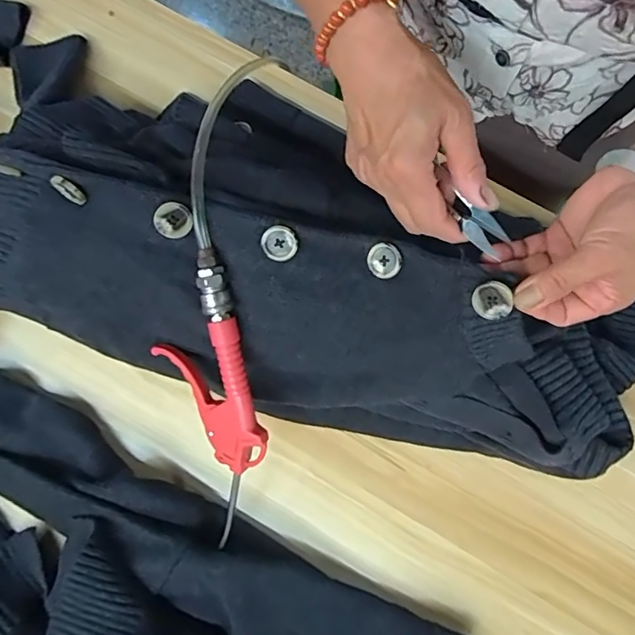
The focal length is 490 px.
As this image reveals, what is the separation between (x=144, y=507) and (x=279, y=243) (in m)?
0.269

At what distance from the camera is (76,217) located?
0.396 m

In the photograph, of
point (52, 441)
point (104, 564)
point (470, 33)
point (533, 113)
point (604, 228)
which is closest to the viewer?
point (604, 228)

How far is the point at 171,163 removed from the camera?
16.24 inches

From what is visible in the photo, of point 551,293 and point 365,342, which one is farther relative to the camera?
point 365,342

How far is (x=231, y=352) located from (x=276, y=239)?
0.094 metres

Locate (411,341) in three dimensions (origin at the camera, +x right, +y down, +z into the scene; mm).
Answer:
(72, 16, 361)

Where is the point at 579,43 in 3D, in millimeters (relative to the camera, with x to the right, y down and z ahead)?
(154, -162, 256)

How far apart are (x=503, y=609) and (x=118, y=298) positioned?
1.417ft

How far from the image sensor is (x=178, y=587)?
45.9cm

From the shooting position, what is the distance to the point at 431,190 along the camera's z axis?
0.283 metres

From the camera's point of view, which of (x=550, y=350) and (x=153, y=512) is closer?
(x=550, y=350)

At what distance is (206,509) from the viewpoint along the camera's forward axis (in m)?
0.479

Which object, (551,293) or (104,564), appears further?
(104,564)

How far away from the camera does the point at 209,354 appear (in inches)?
16.97

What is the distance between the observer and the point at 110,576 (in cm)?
45.0

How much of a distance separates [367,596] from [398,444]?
0.129 m

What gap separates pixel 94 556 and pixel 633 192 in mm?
482

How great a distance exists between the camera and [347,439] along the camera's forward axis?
48.6 centimetres

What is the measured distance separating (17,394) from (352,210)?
36.0 cm

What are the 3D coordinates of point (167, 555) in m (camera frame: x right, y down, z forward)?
(-0.119, 0.194, 0.455)

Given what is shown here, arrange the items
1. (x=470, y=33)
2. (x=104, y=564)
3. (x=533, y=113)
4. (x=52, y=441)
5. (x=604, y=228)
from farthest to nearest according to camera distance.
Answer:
(x=52, y=441) → (x=104, y=564) → (x=533, y=113) → (x=470, y=33) → (x=604, y=228)

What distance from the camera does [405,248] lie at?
13.80 inches
